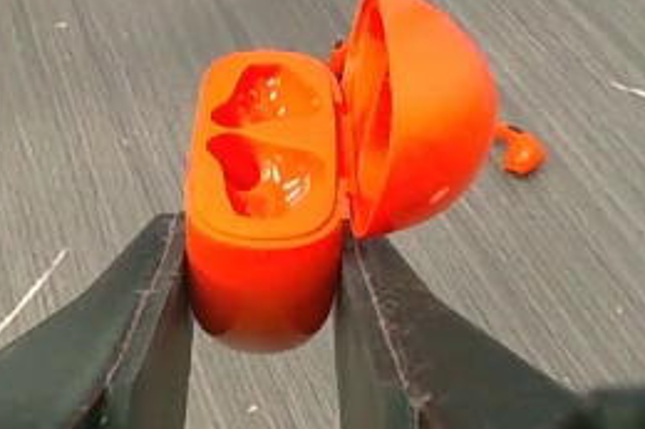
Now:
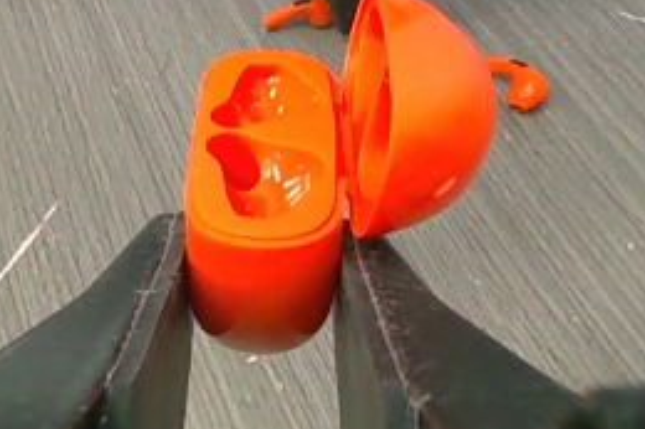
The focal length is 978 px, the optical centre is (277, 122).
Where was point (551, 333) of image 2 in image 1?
hidden
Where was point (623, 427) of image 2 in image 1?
on the gripper
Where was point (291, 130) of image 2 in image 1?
moved
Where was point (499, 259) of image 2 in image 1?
[493, 318]
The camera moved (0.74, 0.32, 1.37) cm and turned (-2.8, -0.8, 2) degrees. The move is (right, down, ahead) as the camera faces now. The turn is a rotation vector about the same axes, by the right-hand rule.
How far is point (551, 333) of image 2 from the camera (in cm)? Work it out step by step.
Same point in image 1: hidden, so can't triangulate
Depth ≈ 30.6 cm
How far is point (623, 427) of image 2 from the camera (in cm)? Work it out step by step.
Same point in image 1: it moves with the camera, so can't triangulate
Depth ≈ 3.4 cm
